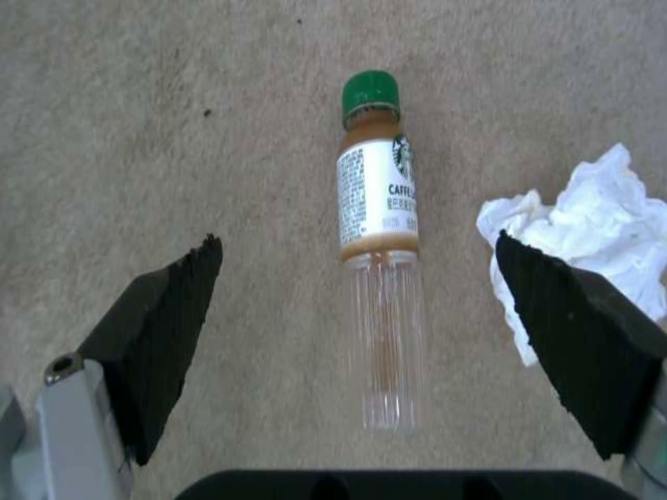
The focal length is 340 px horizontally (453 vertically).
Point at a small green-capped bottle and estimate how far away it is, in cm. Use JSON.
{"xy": [379, 264], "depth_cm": 20.7}
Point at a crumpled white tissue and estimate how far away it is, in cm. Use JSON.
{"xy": [597, 222], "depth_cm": 20.5}
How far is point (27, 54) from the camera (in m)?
0.297
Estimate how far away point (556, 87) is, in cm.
23.7
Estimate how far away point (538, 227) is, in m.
0.215
